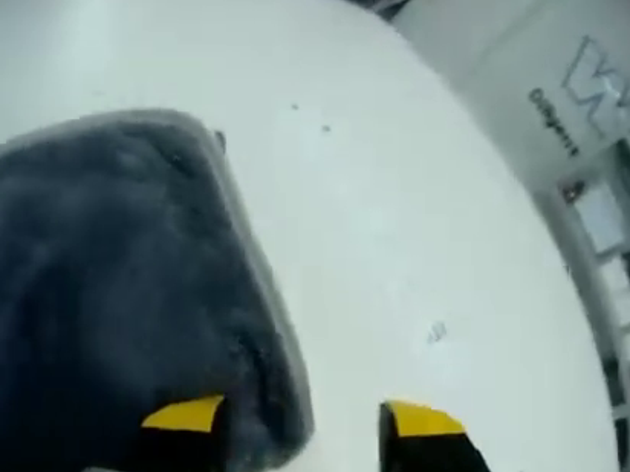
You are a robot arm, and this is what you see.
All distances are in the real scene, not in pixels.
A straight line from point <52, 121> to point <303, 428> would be 10 inches long.
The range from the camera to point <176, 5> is 12 inches.
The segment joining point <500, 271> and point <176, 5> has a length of 21 inches.
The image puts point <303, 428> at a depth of 6 inches.
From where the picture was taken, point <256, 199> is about 8 inches away.
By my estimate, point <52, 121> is 6 inches from the camera.
